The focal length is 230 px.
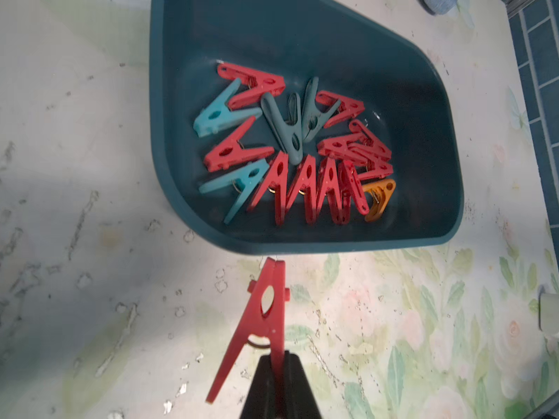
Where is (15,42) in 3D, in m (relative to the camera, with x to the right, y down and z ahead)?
(-0.155, -0.092, 0.143)

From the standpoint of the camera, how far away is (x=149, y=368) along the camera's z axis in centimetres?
14.0

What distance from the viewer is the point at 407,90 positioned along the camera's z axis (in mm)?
235

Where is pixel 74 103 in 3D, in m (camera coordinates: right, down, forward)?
(-0.128, -0.062, 0.149)

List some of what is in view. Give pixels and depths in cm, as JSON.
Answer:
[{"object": "red plastic clothespin", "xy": [259, 326], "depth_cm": 9.5}, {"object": "dark teal storage box", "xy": [429, 152], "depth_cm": 22.5}]

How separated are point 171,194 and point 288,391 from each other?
0.084 metres

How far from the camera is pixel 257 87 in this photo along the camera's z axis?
0.195 meters

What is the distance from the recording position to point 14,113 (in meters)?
0.136

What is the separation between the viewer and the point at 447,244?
0.974 ft

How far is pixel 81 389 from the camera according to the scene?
12.5 centimetres

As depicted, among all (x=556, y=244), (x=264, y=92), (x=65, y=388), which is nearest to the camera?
(x=65, y=388)

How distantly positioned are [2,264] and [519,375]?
1.862 feet

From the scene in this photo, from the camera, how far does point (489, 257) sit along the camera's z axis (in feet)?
1.112

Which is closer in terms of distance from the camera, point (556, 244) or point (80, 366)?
point (80, 366)

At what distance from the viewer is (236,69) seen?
0.632 feet

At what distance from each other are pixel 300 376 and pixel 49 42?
0.222m

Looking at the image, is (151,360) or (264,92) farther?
(264,92)

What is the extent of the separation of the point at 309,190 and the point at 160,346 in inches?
5.93
